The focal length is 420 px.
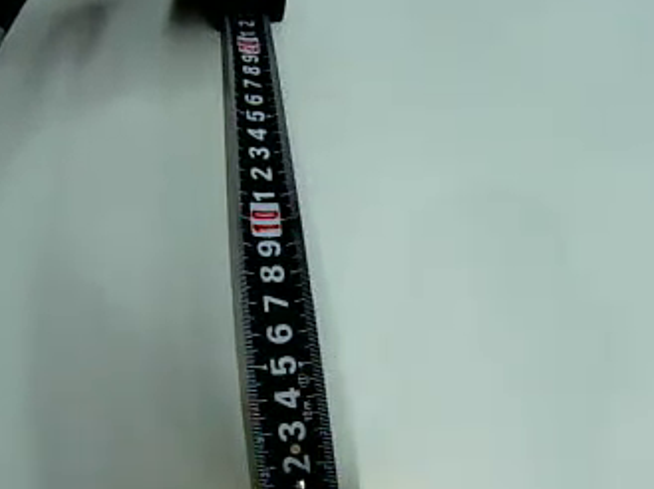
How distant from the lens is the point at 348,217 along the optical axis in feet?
0.503

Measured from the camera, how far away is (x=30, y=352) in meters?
0.134

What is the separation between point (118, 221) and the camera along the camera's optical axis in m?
0.155

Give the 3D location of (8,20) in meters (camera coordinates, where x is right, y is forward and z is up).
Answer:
(-0.261, 0.243, 0.203)

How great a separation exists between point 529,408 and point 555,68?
0.172 metres

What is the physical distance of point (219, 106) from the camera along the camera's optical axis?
0.175m

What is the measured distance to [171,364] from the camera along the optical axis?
13.3 cm

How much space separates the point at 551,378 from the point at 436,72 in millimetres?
141

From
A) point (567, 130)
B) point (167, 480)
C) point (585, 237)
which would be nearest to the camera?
point (167, 480)

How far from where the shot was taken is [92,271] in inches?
5.78

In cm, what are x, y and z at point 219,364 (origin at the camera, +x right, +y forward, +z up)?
(-3.6, 13.3, -4.0)

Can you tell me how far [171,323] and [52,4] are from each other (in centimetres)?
27.6

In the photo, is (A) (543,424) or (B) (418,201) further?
(B) (418,201)

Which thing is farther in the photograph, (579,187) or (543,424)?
(579,187)

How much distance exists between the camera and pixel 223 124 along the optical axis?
0.171m

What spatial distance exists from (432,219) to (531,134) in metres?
0.069

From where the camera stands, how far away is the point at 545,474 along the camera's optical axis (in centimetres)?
11.7

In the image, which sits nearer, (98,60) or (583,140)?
(583,140)

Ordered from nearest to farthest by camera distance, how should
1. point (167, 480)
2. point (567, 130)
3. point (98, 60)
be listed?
point (167, 480) < point (567, 130) < point (98, 60)

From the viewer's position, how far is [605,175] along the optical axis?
16.3cm

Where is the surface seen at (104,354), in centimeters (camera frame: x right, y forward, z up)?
(-8.1, 13.4, -3.9)

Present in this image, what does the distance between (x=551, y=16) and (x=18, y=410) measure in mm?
345

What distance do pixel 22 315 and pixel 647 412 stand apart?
0.260 m
